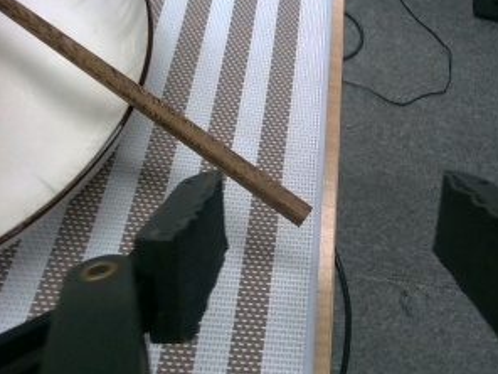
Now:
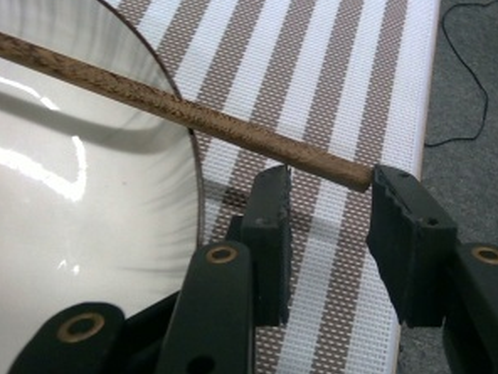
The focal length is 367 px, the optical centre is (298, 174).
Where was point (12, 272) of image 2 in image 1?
[20, 93]
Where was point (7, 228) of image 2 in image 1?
[11, 67]
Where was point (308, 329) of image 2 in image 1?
[255, 124]
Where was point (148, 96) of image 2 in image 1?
moved
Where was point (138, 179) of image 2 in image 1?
[106, 25]
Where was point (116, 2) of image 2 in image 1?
out of view
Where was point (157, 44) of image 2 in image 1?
out of view
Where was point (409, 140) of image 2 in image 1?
out of view
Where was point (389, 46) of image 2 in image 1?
out of view
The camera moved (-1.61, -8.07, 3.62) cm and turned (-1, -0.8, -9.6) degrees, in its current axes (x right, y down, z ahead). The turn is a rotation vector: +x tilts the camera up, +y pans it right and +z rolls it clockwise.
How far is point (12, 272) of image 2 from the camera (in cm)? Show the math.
Same point in image 1: (20, 93)
Lens distortion: small
Without the rotation = (20, 93) rotated by (1, 0.8, 9.6) degrees = (44, 42)
Disparity in y = 42 - 272 = -230 px
Pixels from centre = 42 - 174 = -132 px
Depth = (focal length * move down - pixels from centre * move ahead) / disparity = (367 * (-8.07) - (-132) * 3.62) / (-230) = (-2961.69 - (-477.84)) / (-230) = -2483.85 / (-230) = 10.8 cm
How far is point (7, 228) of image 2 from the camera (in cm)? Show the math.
Same point in image 1: (11, 67)
Lens distortion: small
Without the rotation = (11, 67) rotated by (1, 0.8, 9.6) degrees = (40, 15)
Disparity in y = 15 - 228 = -213 px
Pixels from centre = 15 - 174 = -159 px
Depth = (focal length * move down - pixels from centre * move ahead) / disparity = (367 * (-8.07) - (-159) * 3.62) / (-213) = (-2961.69 - (-575.58)) / (-213) = -2386.11 / (-213) = 11.2 cm
